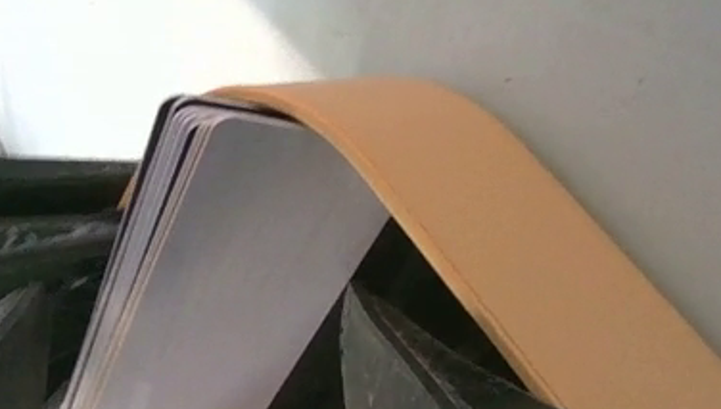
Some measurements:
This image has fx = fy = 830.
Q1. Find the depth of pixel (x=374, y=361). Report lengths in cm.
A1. 12.5 cm

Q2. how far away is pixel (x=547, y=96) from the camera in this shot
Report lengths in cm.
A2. 13.6 cm

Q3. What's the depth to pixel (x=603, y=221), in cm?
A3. 13.6 cm

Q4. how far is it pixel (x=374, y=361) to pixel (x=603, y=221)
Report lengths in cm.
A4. 4.2 cm

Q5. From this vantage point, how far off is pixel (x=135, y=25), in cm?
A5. 25.5 cm

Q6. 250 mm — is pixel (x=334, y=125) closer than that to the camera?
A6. yes

